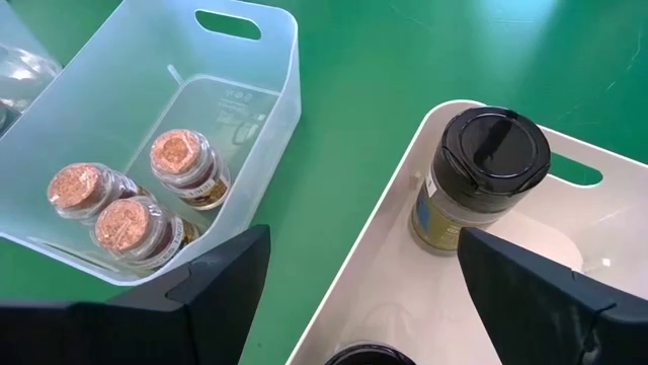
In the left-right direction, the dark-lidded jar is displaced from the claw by 2.1 inches to the right.
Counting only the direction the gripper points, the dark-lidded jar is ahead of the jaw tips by 1.2 inches.
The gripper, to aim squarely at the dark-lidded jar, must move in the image up.
